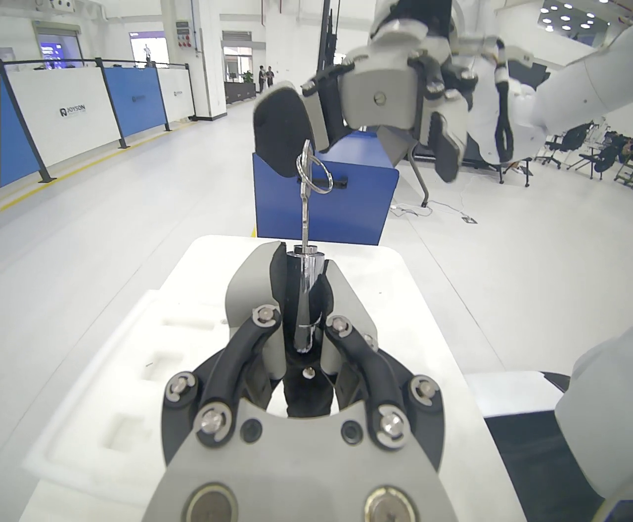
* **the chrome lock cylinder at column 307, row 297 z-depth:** 0.11 m
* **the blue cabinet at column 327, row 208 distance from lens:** 0.70 m
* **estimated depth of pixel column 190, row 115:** 5.09 m
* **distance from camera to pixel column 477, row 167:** 4.19 m
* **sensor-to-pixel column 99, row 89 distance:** 2.99 m
